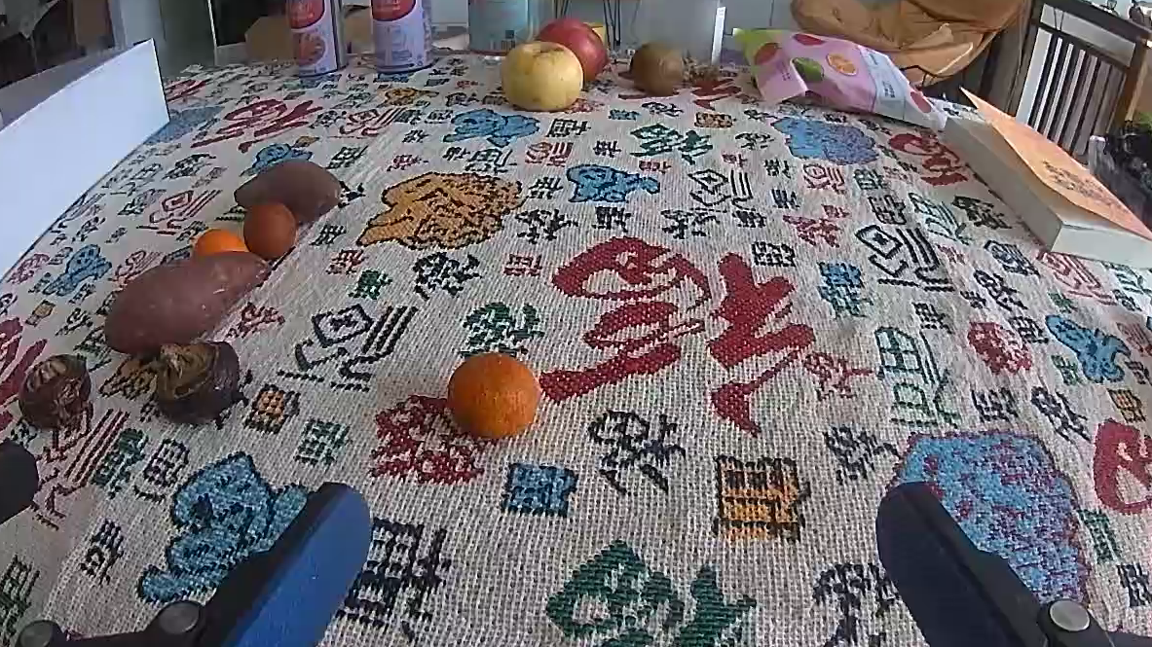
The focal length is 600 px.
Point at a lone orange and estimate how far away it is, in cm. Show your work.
Pixel: (495, 395)
Edges: (446, 396), (541, 396)
Span in pixels = 541 - 446 = 95 px
Physical span: about 3.4 cm
Depth = focal length * physical span / span in pixels = 600 * 3.4 / 95 = 21.5 cm
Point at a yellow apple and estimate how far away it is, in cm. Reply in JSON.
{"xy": [540, 76], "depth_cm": 44.7}
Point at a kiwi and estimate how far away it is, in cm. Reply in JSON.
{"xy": [657, 69], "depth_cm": 50.3}
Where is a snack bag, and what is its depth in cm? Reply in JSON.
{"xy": [836, 79], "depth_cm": 49.5}
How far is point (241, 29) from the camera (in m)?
2.75
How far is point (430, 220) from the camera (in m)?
0.33
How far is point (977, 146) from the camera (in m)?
0.44
